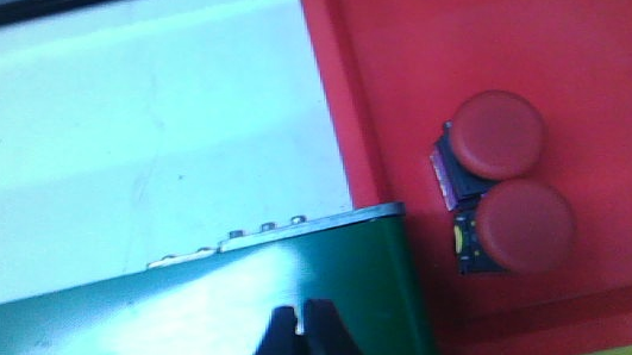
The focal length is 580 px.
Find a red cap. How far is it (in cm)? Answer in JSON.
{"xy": [498, 132], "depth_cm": 24.0}
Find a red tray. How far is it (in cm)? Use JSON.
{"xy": [432, 13], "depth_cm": 33.5}
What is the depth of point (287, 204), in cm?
32.0
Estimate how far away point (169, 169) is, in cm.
33.0
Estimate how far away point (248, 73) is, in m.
0.338
